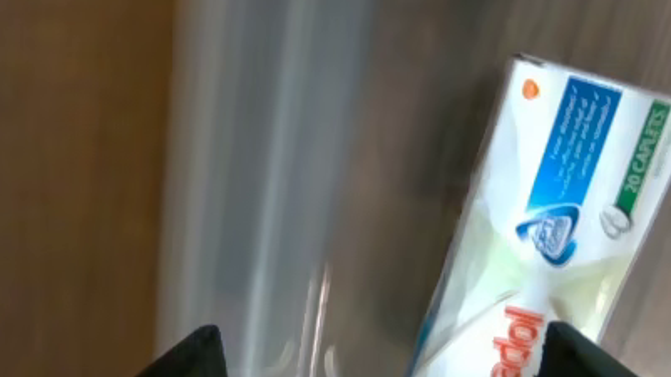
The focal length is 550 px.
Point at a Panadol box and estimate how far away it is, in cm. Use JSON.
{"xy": [584, 143], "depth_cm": 14.2}
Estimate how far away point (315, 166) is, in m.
0.187
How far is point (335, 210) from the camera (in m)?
0.190
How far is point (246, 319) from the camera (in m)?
0.208
